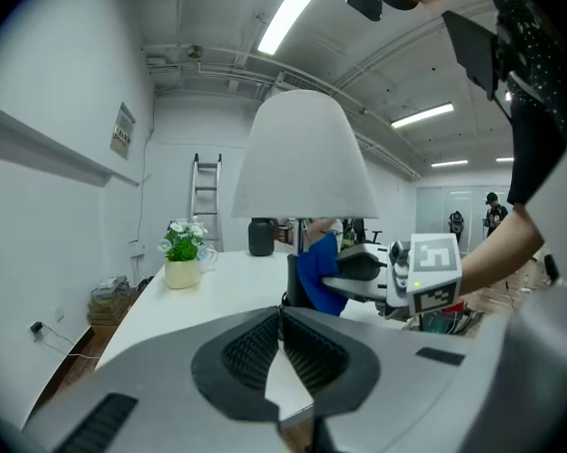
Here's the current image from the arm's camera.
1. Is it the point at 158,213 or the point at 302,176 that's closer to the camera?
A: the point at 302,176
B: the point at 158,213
A
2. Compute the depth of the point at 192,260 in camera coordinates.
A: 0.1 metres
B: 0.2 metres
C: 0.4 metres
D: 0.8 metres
C
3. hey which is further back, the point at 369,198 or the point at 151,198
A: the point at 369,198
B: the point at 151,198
B
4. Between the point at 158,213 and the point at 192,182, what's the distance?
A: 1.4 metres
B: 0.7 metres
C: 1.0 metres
B
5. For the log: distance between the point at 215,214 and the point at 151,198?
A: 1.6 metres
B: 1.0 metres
B
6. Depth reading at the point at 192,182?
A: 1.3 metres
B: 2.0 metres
B
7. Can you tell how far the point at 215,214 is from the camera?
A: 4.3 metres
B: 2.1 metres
B
